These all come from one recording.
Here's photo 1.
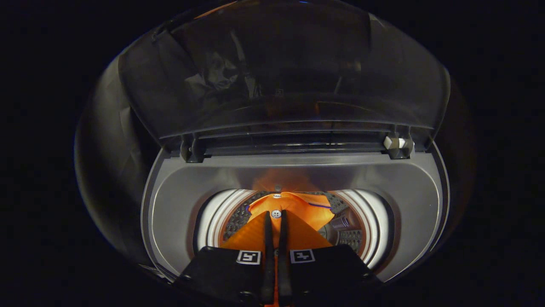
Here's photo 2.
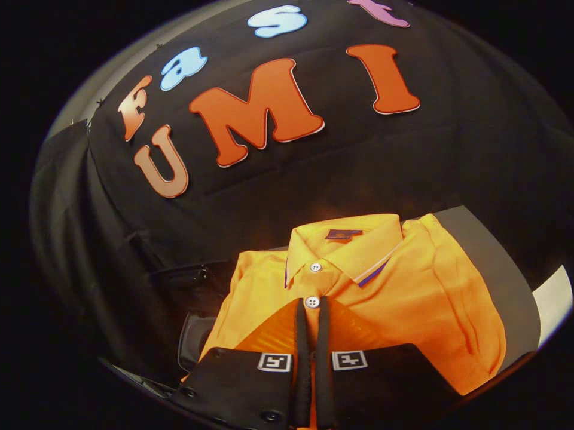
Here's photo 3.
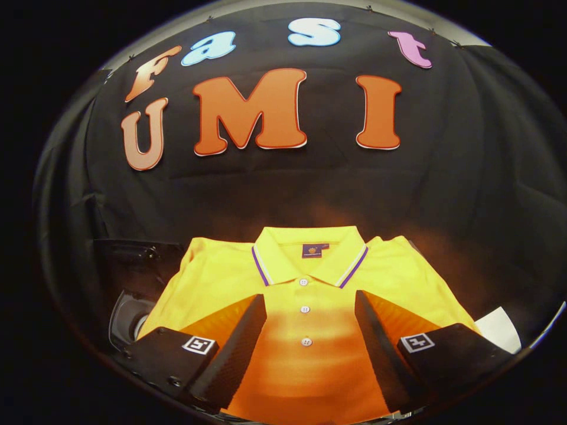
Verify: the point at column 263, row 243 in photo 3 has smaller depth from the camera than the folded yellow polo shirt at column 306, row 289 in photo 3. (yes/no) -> no
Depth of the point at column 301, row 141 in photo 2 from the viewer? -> around 54.3 cm
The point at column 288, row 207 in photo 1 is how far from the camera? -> around 14.7 cm
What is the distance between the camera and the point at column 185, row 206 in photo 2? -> around 75.7 cm
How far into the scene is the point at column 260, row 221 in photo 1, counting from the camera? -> around 12.1 cm
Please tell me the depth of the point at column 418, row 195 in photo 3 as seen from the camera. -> around 59.9 cm
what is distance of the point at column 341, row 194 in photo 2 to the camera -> around 62.3 cm
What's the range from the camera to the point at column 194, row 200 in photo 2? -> around 72.8 cm
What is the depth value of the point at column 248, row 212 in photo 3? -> around 68.1 cm
